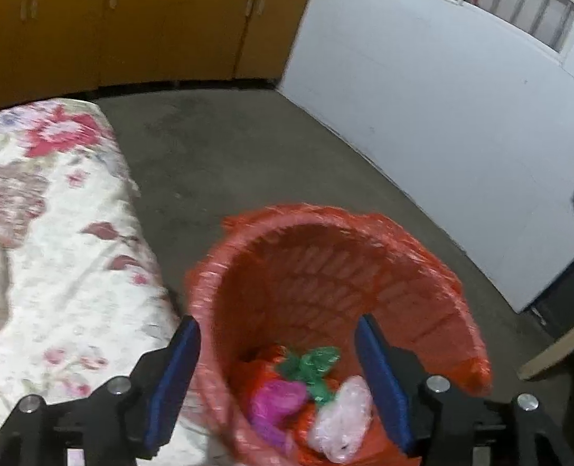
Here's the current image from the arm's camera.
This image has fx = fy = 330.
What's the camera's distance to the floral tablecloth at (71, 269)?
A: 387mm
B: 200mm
B: 200mm
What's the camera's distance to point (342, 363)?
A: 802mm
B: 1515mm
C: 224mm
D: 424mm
D: 424mm
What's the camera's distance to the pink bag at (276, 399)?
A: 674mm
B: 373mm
B: 373mm
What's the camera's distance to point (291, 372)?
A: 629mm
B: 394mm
B: 394mm
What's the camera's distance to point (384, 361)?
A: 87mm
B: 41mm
A: 87mm
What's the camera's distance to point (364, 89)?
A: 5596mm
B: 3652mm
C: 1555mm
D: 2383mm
C: 1555mm
